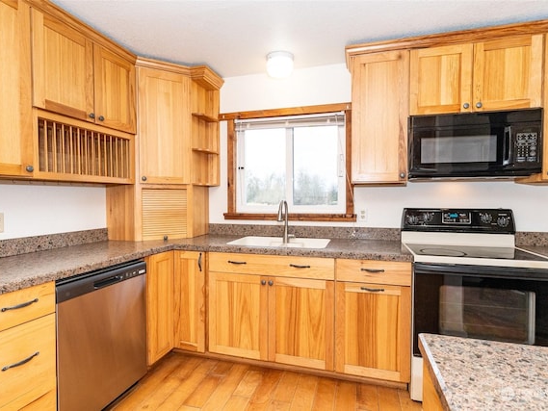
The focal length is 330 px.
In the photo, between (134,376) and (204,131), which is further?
(204,131)

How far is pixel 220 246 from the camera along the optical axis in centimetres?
232

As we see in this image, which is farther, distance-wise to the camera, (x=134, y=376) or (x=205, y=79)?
(x=205, y=79)

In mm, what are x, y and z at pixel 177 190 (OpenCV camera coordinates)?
(-792, -127, 2670)

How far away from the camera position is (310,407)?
194 centimetres

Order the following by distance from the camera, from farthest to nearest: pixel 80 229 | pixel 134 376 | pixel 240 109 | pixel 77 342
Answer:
1. pixel 240 109
2. pixel 80 229
3. pixel 134 376
4. pixel 77 342

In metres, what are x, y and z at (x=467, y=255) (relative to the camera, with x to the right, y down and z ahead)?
(1.12, 0.29, 1.93)

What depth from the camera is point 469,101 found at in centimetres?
212

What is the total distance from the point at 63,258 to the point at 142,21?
4.96ft

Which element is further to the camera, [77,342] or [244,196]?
[244,196]

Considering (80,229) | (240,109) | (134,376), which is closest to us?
(134,376)

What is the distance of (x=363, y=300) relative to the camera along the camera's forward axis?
2.09 meters

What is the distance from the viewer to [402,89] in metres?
2.23

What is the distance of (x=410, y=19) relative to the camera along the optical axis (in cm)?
206

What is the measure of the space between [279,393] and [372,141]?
1767 millimetres

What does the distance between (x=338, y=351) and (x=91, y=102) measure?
2.26 meters

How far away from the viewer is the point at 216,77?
2.81 meters

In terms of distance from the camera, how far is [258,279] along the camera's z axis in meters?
2.26

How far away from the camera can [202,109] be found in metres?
2.86

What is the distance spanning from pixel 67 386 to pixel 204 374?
0.91 metres

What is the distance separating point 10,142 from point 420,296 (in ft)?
7.71

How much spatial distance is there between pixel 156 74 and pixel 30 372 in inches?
81.9

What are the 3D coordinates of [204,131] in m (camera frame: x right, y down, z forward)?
(-0.63, -0.67, 2.95)
